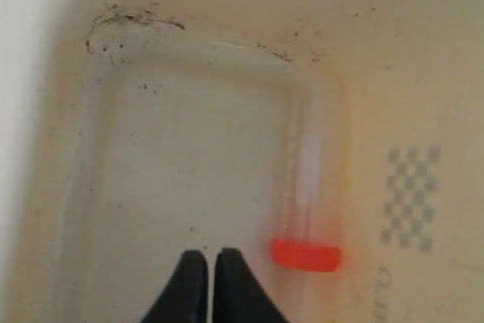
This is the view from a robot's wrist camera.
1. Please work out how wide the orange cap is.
1.5 cm
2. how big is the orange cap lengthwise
3.8 cm
